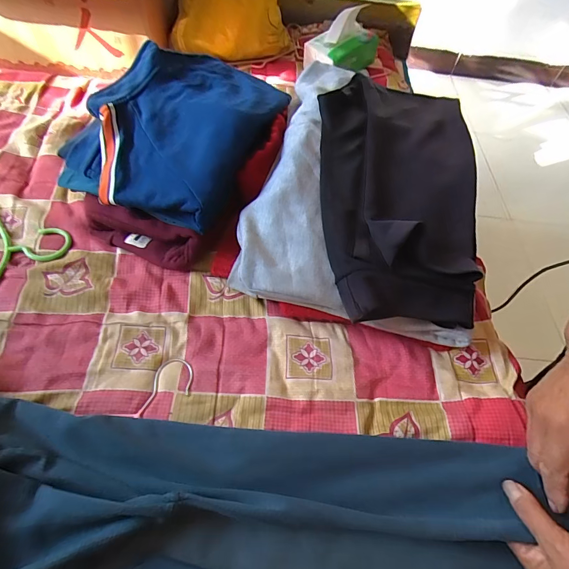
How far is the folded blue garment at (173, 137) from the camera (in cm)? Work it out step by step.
Endpoints: (214, 57), (132, 209)
Physical span ≈ 25.4 cm
Span in pixels = sqrt((214 - 132)^2 + (209 - 57)^2) = 173 px
Focal length ≈ 360 px
Depth = focal length * physical span / span in pixels = 360 * 25.4 / 173 = 52.9 cm
